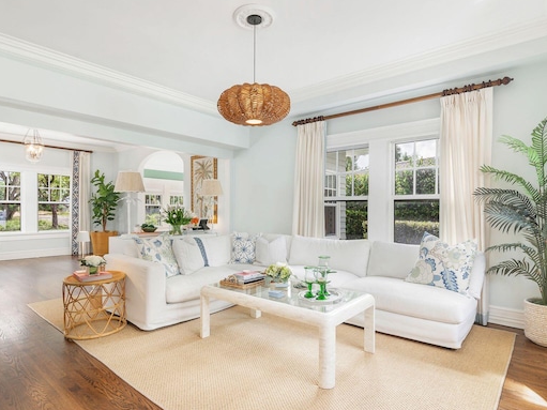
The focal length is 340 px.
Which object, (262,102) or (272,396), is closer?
(272,396)

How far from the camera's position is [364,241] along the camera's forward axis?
421 centimetres

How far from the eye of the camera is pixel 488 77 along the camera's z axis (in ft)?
12.1

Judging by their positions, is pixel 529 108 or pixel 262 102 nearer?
pixel 262 102

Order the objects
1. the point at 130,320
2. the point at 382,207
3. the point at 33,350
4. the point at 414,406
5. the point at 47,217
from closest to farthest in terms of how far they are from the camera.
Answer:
the point at 414,406
the point at 33,350
the point at 130,320
the point at 382,207
the point at 47,217

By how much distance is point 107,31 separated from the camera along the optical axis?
3.08m

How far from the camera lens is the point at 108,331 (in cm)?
320

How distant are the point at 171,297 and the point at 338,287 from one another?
5.42 ft

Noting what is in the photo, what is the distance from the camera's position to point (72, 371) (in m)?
2.43

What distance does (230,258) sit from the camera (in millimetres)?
4642

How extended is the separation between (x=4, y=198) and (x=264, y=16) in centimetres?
765

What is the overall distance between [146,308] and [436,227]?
133 inches

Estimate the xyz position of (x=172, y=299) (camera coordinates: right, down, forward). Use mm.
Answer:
(-1000, 938, 3345)

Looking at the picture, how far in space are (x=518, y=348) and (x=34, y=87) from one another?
206 inches

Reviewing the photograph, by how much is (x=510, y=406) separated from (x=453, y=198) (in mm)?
2172

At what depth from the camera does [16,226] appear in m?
7.69

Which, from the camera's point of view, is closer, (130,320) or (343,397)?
(343,397)

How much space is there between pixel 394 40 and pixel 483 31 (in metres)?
0.78

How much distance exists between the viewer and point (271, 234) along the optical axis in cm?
479

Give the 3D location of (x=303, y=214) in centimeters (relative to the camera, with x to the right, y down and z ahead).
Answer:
(44, 15, 503)

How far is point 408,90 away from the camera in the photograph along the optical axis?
13.6ft

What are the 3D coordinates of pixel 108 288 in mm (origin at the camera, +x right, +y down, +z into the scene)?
(-1776, 901, 3620)

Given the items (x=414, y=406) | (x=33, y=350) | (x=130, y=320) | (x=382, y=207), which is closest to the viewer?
(x=414, y=406)
